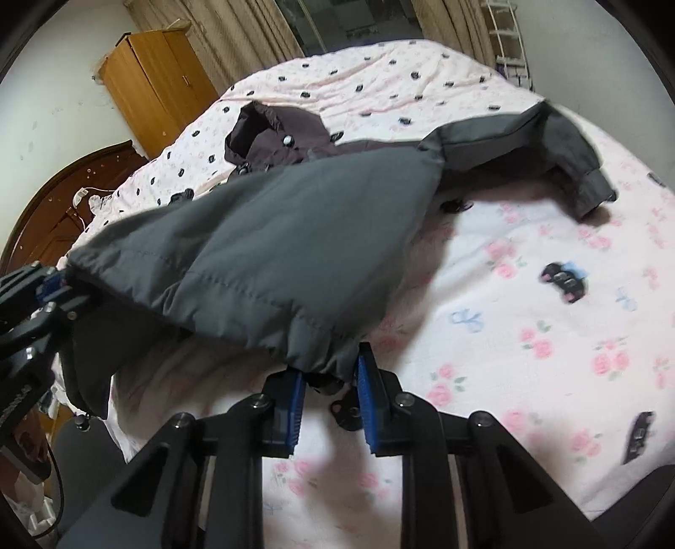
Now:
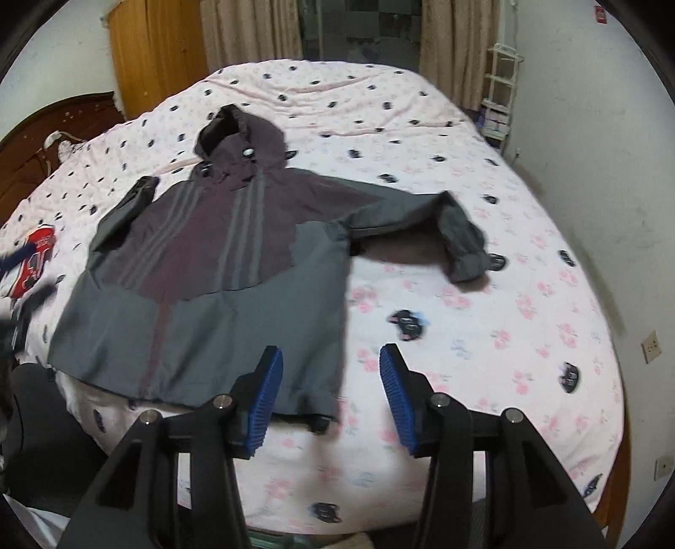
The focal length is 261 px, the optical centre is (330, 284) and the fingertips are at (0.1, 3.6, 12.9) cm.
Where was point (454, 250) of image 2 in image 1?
[574, 171]
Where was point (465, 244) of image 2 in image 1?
[586, 160]
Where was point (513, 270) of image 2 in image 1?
[626, 198]
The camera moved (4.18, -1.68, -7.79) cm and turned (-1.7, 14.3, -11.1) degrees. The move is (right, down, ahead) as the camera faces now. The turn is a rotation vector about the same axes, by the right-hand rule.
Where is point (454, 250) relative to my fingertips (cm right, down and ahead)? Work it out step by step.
Match in image 1: (574, 171)
Lens distortion: too large to triangulate
Depth ≈ 22.9 cm
Right of the camera ≈ 11.8 cm
Down from the camera ≈ -3.3 cm
Offset = (right, down, depth) - fingertips = (11.8, -3.3, 22.9) - (0.1, 3.6, 12.9) = (11.7, -6.9, 10.0) cm
Between the fingers? no
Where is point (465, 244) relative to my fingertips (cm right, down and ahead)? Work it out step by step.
Match in image 1: (586, 160)
Lens distortion: too large to triangulate
Depth ≈ 22.2 cm
Right of the camera ≈ 12.8 cm
Down from the camera ≈ -3.8 cm
Offset = (right, down, depth) - fingertips = (12.8, -3.8, 22.2) - (0.1, 3.6, 12.9) = (12.7, -7.4, 9.3) cm
Between the fingers? no
